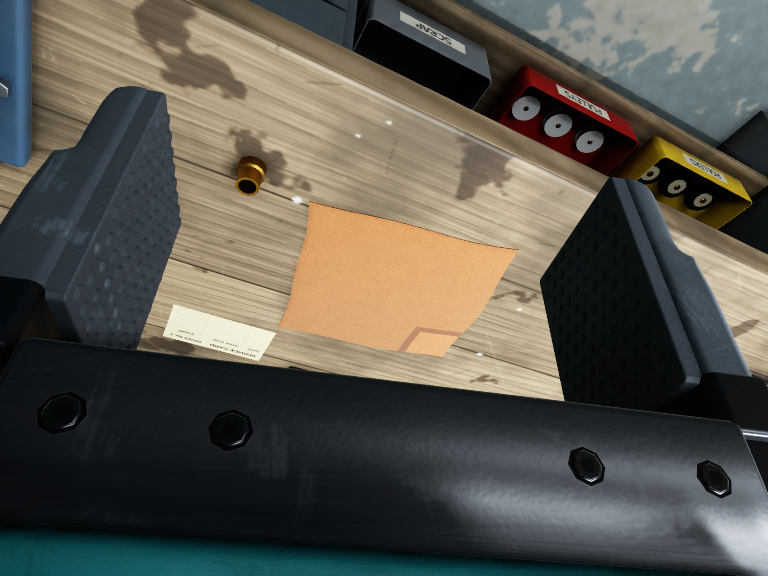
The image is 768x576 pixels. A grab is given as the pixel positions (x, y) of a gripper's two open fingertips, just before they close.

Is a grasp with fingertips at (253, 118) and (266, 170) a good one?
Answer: No

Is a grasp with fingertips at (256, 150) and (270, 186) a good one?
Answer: Yes

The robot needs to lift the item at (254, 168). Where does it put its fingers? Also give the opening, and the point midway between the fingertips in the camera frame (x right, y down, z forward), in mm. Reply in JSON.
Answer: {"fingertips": [[224, 161], [277, 178]], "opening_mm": 47, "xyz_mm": [-117, -104, 486]}

